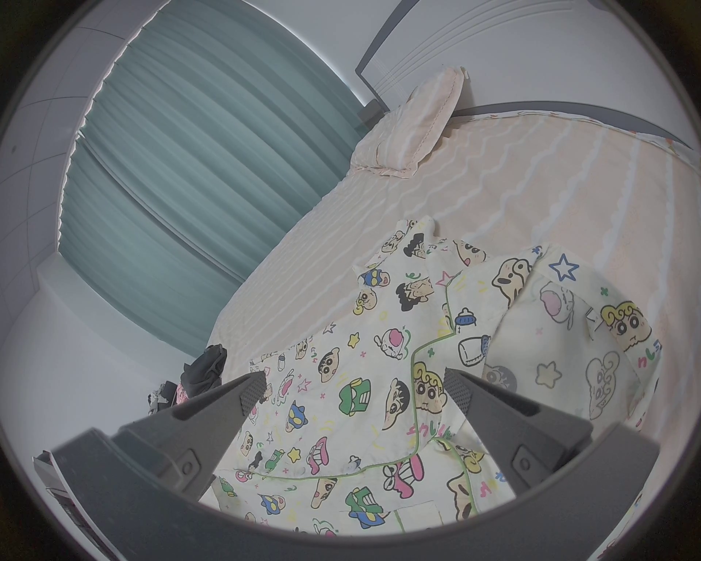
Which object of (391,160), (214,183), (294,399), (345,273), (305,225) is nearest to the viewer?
(294,399)

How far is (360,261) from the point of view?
382 millimetres

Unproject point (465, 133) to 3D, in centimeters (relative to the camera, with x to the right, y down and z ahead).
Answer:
(32.3, -41.2, 39.2)

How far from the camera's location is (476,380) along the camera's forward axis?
0.06m

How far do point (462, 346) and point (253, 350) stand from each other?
543 millimetres

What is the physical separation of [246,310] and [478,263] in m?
0.89

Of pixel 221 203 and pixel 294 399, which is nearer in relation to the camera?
pixel 294 399

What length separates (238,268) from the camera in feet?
4.99

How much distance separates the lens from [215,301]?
62.93 inches

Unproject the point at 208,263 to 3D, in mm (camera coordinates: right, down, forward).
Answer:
(-1229, -150, 1403)

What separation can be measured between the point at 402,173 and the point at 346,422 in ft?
1.91

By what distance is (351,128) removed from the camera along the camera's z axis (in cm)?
117.8

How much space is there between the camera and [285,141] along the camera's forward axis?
43.64 inches

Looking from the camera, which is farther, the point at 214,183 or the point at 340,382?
the point at 214,183

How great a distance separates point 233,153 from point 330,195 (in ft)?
2.79

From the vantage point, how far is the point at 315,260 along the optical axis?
0.56m

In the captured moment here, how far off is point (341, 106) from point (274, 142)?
559 millimetres

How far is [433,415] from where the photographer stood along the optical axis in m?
0.13

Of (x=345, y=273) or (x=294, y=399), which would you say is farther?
(x=345, y=273)

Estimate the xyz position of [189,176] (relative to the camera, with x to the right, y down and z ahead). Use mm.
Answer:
(-1203, -781, 1030)

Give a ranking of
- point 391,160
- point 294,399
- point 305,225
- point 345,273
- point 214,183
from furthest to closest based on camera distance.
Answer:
point 214,183 > point 305,225 > point 391,160 > point 345,273 > point 294,399

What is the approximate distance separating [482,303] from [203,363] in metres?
0.86

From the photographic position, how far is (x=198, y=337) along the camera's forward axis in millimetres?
1743
